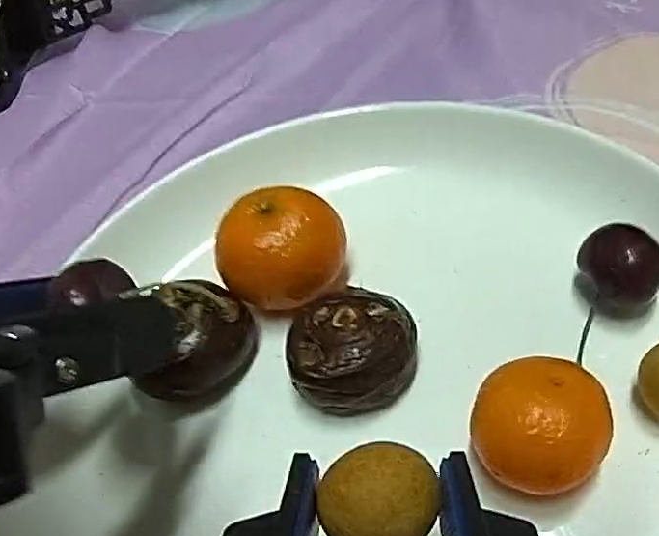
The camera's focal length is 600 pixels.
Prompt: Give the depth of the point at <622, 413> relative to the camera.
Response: Roughly 158 millimeters.

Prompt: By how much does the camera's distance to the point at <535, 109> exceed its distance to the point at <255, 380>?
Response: Roughly 89 millimeters.

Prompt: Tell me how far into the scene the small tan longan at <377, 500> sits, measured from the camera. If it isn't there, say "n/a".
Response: Roughly 105 millimeters.

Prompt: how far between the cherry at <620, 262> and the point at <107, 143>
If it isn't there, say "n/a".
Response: Roughly 295 millimeters.

